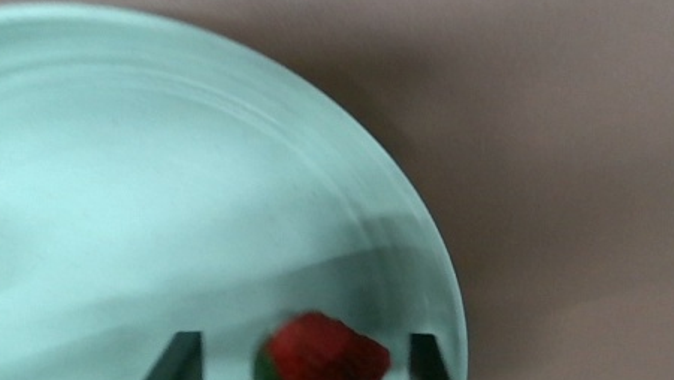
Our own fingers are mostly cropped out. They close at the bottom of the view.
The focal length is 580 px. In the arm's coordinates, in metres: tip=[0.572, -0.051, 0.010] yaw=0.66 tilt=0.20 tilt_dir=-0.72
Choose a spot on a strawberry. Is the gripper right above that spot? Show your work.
Strawberry: pixel (319, 374)
Where the gripper would land: (304, 361)
Offset right in the image ≈ 0.003 m
Offset up in the image ≈ 0.003 m
Image right, in the arm's axes = (cos(yaw), sin(yaw)) = (cos(0.66), sin(0.66)) = (0.790, 0.613)
Image up, in the arm's axes = (-sin(yaw), cos(yaw)) = (-0.613, 0.790)
Move = offset right · image right + offset up · image up = 0.003 · (0.790, 0.613) + 0.003 · (-0.613, 0.790) = (0.001, 0.004) m
Goal = tip + move = (0.572, -0.051) + (0.001, 0.004) = (0.573, -0.047) m
Length of the move = √(0.001² + 0.004²) = 0.004 m
Lined up (within 0.02 m)? 0.004 < 0.02, so yes
